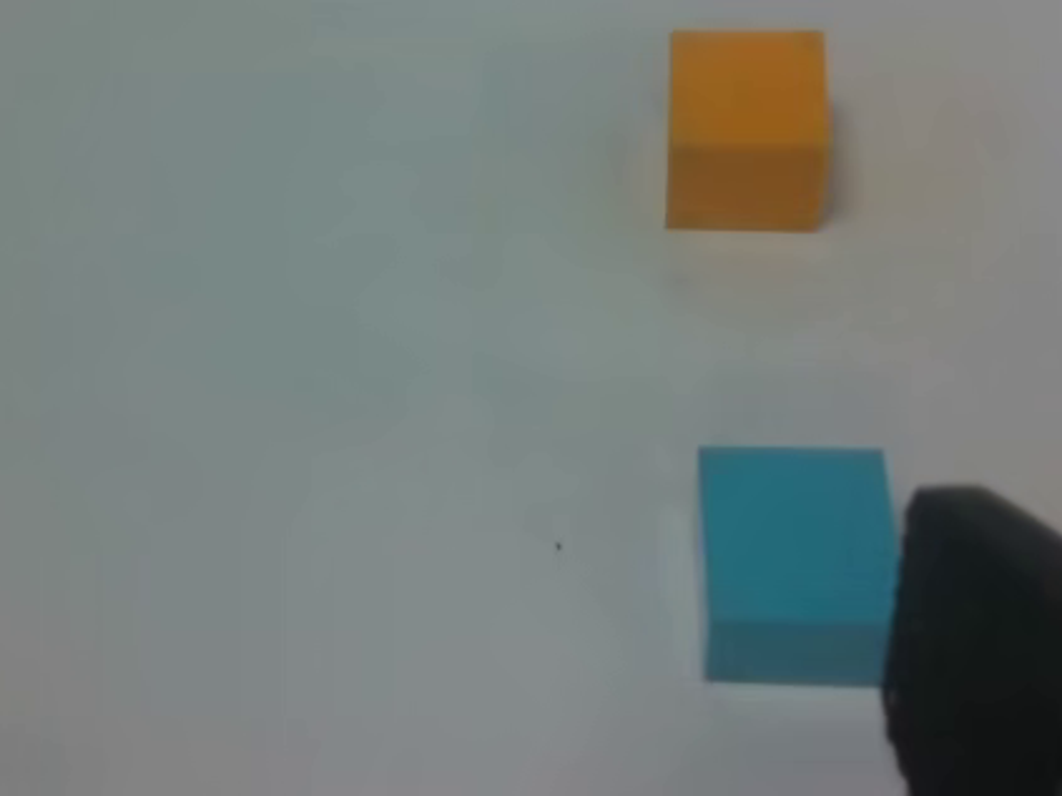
Is the width of the orange block at (x=749, y=94) under 2.9 in?
yes

Which direction must the blue cube at (x=799, y=531) be moved, horizontally, to be centred in the photograph?
left

With respect to the blue cube at (x=799, y=531), does the orange block at (x=749, y=94) appear down or up in the frame?
up

